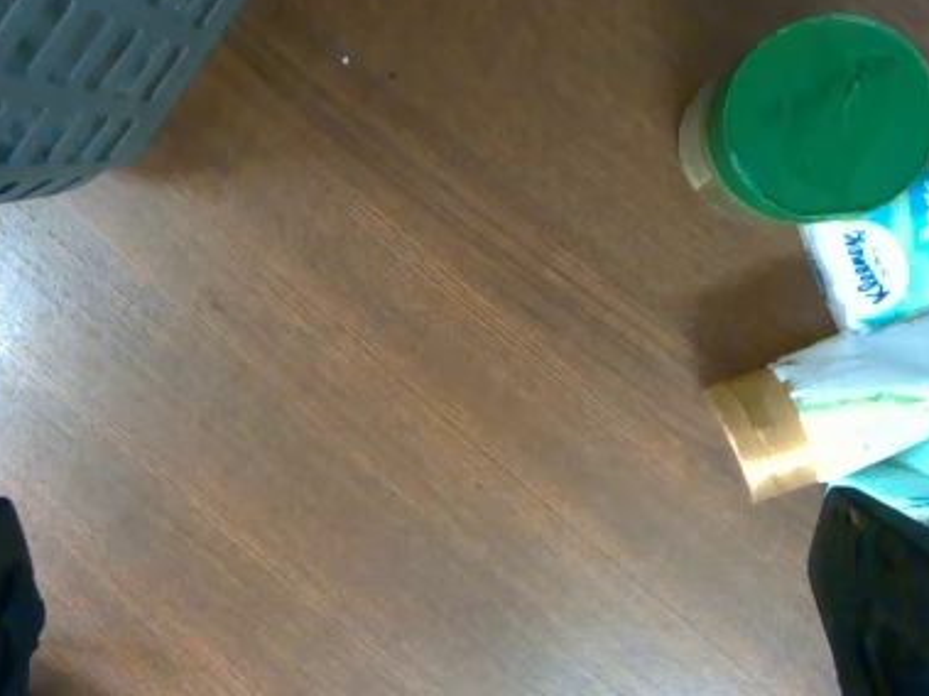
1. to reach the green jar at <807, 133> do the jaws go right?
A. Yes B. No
A. Yes
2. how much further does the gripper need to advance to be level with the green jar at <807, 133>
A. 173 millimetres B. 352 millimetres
A. 173 millimetres
